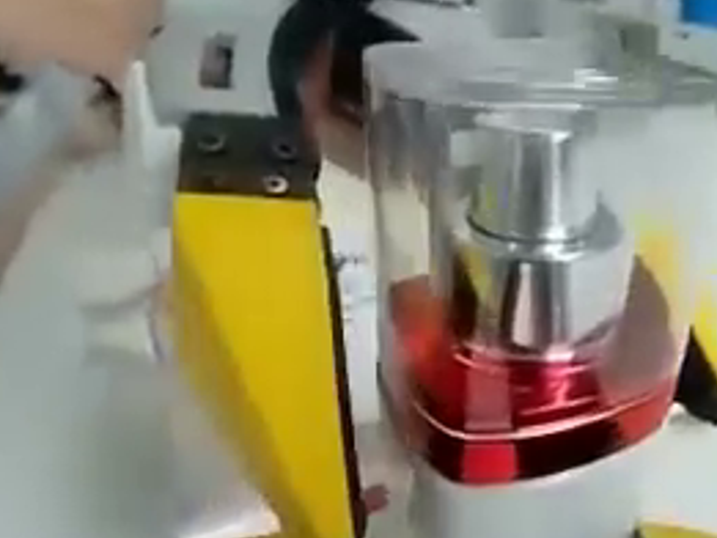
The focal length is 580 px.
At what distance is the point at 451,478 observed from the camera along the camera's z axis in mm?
69

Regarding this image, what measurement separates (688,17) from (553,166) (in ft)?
10.606

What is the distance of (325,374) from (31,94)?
969 millimetres

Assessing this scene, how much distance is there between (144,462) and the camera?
235 millimetres

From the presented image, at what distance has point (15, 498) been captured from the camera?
0.214 m

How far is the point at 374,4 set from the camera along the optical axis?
14.6cm

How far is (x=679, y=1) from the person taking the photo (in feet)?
8.379

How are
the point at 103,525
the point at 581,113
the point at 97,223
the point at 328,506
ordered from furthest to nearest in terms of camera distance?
1. the point at 97,223
2. the point at 103,525
3. the point at 328,506
4. the point at 581,113

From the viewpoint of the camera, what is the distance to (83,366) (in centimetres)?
29.9

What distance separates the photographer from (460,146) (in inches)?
2.42

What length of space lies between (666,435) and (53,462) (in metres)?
0.276

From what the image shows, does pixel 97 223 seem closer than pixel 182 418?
No

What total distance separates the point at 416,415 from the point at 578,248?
3.0 centimetres

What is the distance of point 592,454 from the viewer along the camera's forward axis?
0.067 metres

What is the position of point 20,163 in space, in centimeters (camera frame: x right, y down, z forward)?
(-51.3, -15.5, 76.0)

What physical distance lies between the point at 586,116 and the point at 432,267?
0.025 meters

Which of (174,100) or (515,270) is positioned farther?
(174,100)

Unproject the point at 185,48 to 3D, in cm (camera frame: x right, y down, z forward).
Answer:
(-4.1, -5.0, 12.4)

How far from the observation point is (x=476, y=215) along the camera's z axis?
0.206ft

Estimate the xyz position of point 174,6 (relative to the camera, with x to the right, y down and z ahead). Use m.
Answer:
(-0.047, -0.063, 0.128)

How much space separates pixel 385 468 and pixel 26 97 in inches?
35.59

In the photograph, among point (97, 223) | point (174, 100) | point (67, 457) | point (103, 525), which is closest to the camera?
point (174, 100)
